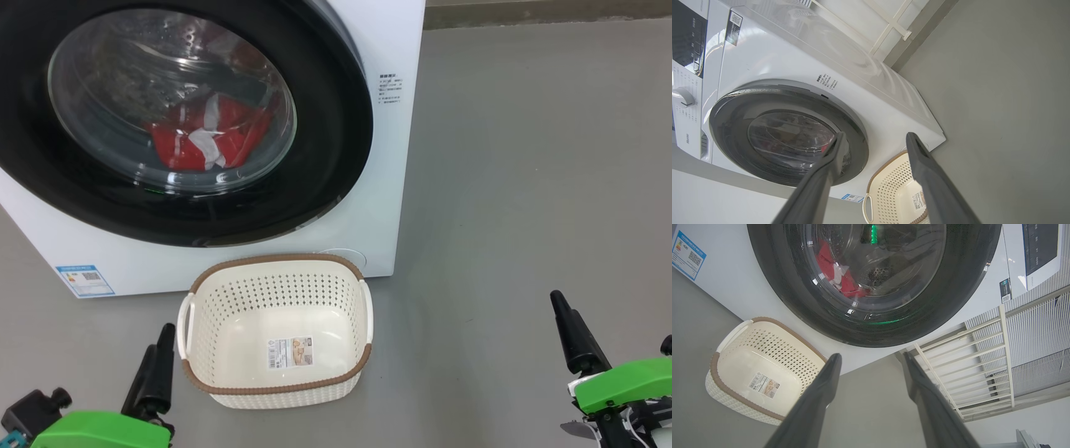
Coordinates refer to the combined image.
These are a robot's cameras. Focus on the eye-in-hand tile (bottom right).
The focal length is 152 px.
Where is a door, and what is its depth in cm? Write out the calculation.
Pixel: (796, 301)
Endpoints: (771, 286), (978, 286)
Apparent size = 978 - 771 = 207 px
Real size ≈ 46.8 cm
Depth = focal length · real size / apparent size = 152 · 46.8 / 207 = 34.4 cm
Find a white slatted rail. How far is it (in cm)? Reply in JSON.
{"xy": [975, 355], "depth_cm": 160.3}
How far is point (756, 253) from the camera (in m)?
0.309
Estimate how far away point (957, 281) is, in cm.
32.9
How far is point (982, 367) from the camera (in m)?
1.741
